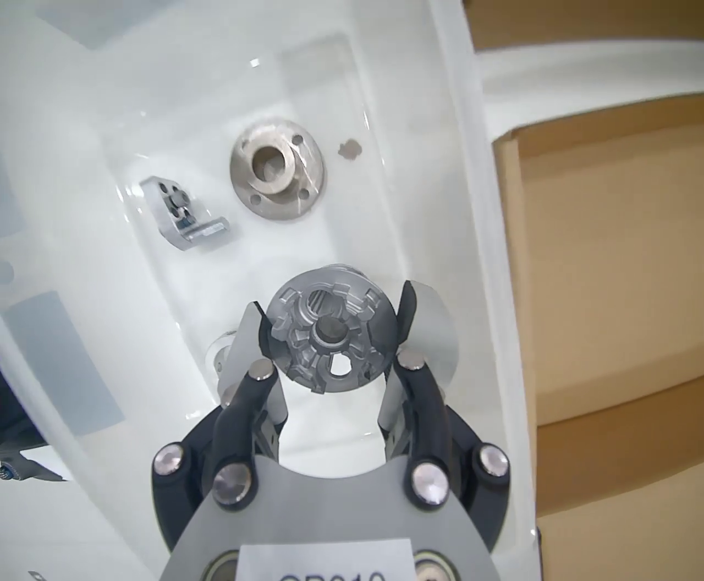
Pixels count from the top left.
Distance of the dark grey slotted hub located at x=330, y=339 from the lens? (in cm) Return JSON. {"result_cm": 11.1}
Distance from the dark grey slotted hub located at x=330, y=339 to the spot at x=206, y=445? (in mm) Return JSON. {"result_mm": 54}
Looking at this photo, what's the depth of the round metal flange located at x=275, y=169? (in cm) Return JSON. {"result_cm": 15.9}
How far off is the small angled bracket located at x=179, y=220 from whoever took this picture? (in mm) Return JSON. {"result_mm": 160}
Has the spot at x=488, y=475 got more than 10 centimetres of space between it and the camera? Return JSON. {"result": false}
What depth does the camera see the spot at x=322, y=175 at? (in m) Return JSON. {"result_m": 0.164}
